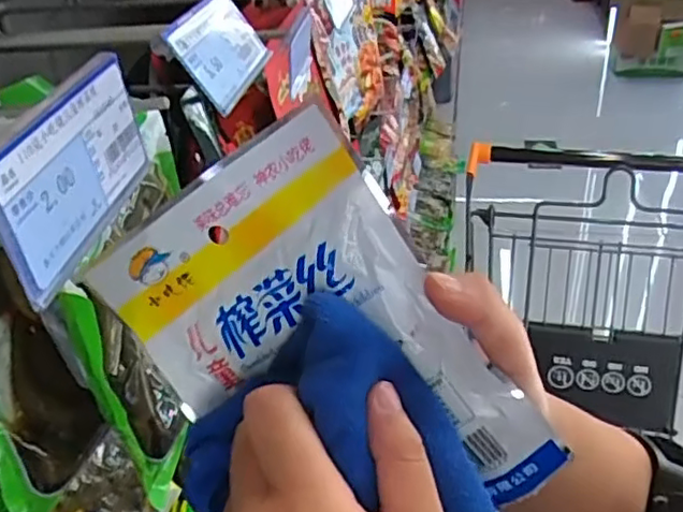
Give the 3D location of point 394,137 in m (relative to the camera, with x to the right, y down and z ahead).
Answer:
(0.112, -0.249, 1.416)

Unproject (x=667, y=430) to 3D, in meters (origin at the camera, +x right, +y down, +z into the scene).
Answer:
(0.515, 0.276, 1.069)

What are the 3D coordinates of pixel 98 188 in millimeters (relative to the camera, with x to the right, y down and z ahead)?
(-74, -21, 208)

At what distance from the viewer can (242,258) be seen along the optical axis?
10.28 inches

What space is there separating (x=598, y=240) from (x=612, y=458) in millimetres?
787

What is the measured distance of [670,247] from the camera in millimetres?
1005

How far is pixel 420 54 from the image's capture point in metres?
2.115

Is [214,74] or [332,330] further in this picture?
[214,74]

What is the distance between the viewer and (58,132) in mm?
188

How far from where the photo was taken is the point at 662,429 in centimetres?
106.6

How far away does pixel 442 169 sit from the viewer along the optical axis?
2570mm

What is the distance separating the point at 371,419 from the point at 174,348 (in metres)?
0.096

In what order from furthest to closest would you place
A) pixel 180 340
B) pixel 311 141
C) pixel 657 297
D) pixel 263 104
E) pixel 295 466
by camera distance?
pixel 657 297 → pixel 263 104 → pixel 180 340 → pixel 311 141 → pixel 295 466

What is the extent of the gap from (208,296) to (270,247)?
3.5 centimetres

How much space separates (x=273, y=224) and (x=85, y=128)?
0.078 meters

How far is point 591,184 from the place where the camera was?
41.25 inches

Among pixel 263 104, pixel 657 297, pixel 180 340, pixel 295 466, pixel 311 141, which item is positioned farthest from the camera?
pixel 657 297

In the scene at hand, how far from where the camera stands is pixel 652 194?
3.296 ft

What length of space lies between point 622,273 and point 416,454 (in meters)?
0.910

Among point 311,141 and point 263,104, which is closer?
point 311,141

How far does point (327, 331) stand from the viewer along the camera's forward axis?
0.232 meters

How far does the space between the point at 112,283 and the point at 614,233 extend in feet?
2.979
